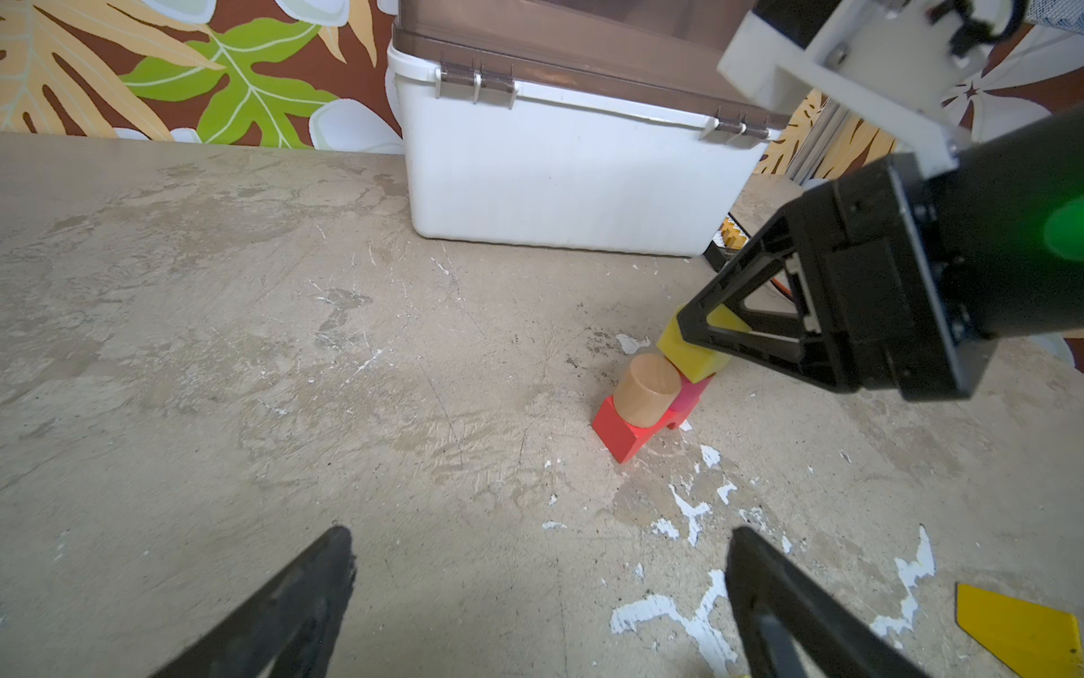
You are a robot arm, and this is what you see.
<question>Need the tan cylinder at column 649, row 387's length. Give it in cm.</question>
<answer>4.0 cm.</answer>
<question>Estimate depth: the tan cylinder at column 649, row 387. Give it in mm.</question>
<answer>202 mm.</answer>
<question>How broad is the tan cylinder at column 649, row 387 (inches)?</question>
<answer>1.1 in.</answer>
